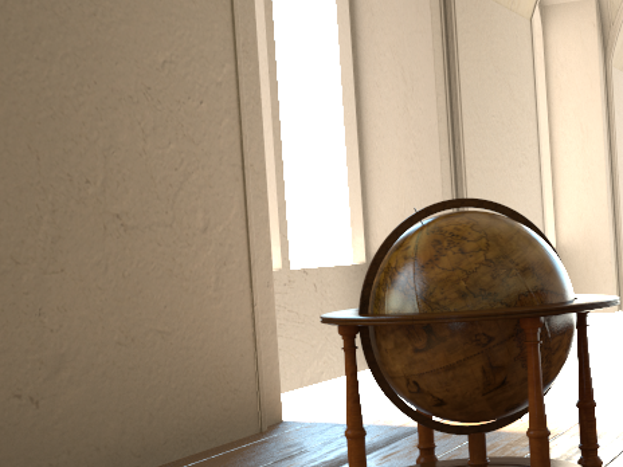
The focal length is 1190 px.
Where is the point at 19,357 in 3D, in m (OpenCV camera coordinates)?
(-1.54, 0.66, 6.38)

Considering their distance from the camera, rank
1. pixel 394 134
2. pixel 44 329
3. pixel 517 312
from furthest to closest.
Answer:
pixel 394 134 → pixel 44 329 → pixel 517 312

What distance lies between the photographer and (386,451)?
7.33m

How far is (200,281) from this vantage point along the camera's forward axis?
8022 mm

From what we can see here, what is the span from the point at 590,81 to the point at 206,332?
43.4 ft

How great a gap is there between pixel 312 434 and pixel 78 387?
2.07 meters

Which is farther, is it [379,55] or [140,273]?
[379,55]

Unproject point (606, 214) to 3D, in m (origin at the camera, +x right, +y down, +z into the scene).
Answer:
(4.91, -0.33, 19.59)

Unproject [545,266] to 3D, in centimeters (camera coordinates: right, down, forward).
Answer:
(95, 13, 480)

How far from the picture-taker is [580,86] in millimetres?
19783

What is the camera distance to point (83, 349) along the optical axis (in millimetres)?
6868

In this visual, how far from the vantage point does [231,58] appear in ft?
28.2

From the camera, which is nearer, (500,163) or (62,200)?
(62,200)

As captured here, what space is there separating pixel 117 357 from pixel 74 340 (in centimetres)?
41

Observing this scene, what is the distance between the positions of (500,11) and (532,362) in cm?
1058

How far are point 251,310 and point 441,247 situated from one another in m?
3.97

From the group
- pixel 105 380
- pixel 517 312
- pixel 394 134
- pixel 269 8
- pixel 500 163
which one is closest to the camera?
pixel 517 312

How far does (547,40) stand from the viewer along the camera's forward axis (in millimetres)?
20038

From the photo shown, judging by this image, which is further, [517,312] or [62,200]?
[62,200]

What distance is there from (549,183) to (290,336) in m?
9.85

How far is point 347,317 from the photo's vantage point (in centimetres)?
476

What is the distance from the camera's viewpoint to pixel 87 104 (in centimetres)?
707

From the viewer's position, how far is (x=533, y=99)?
15607 millimetres
